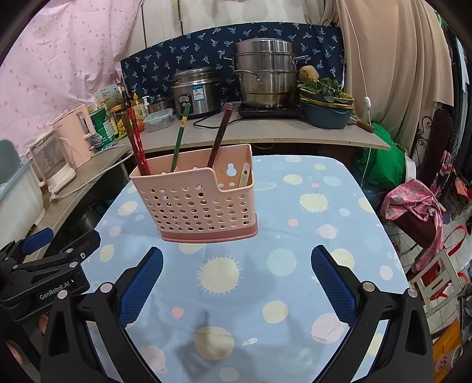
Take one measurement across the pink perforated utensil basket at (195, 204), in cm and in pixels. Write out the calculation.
Physical size ≈ 15.9 cm
Edges: (189, 151), (199, 243)
Size in pixels = √((199 − 189)² + (243 − 151)²) = 93 px
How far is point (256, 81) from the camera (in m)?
0.627
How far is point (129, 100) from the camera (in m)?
0.882
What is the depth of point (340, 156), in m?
0.689
